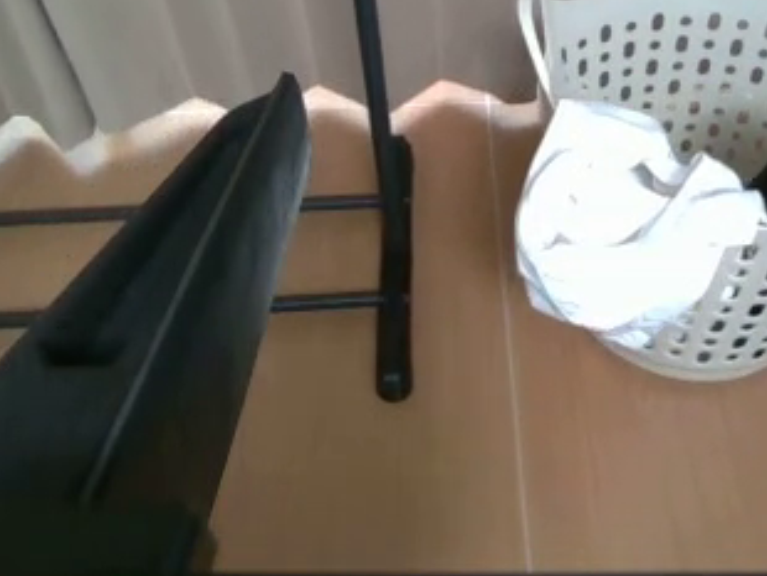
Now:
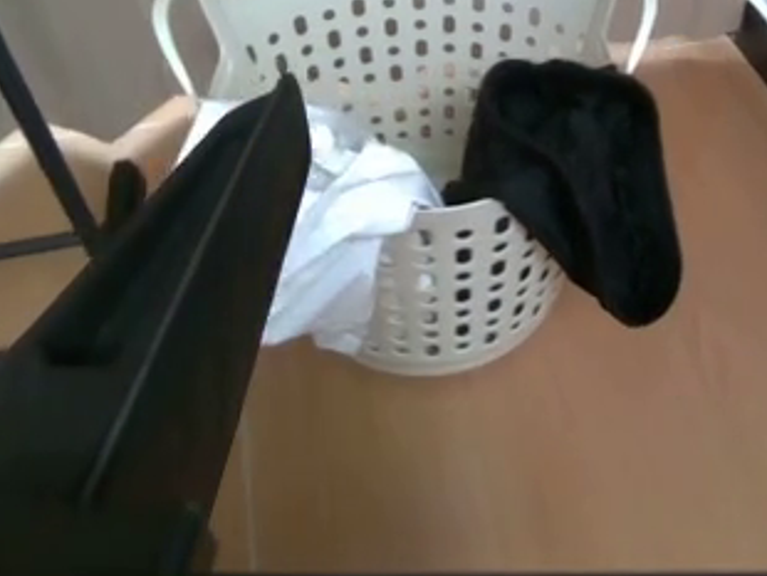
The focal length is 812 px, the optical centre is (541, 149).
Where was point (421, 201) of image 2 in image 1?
[763, 218]
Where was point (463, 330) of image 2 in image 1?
[740, 342]
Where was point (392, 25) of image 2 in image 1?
[682, 42]
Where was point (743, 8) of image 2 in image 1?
out of view
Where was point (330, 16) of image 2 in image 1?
[631, 27]
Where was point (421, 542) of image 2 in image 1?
[679, 537]
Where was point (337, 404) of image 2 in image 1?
[596, 392]
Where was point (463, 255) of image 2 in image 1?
out of view
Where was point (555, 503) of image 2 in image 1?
out of view
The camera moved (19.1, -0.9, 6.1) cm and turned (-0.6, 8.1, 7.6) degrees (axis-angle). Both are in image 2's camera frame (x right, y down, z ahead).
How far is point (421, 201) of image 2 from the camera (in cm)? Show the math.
Same point in image 1: (763, 218)
Lens distortion: small
Without the rotation = (763, 218) rotated by (0.6, -8.1, -7.6) degrees = (650, 186)
Parallax in x = 650 - 421 = 229 px
Pixels from centre = 650 - 541 = 109 px
Depth = (focal length × move right - pixels from centre × move ahead) / parallax = (812 × 19.1 - 109 × 6.1) / 229 = (15509.2 - 664.9) / 229 = 14844.3 / 229 = 64.8 cm
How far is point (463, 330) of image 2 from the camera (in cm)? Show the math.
Same point in image 1: (740, 342)
Lens distortion: small
Without the rotation = (740, 342) rotated by (0.6, -8.1, -7.6) degrees = (644, 308)
Parallax in x = 644 - 463 = 181 px
Pixels from centre = 644 - 541 = 103 px
Depth = (focal length × move right - pixels from centre × move ahead) / parallax = (812 × 19.1 - 103 × 6.1) / 181 = (15509.2 - 628.3) / 181 = 14880.9 / 181 = 82.2 cm
